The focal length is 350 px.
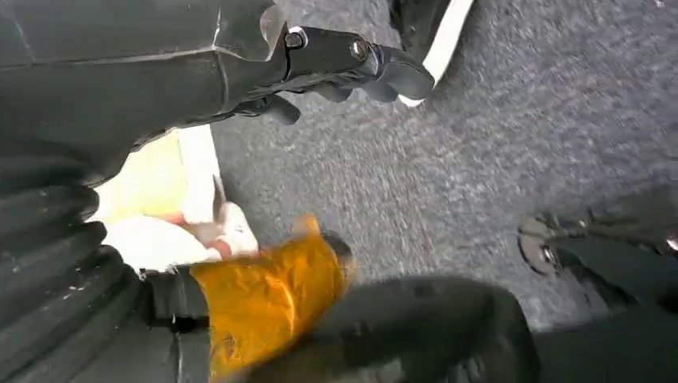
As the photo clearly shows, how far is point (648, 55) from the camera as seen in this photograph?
0.154 meters

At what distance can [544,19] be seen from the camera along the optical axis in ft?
0.585

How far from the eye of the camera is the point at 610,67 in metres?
0.164

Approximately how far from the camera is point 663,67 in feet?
0.495

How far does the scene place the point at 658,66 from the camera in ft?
0.499

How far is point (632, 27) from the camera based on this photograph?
15.6cm
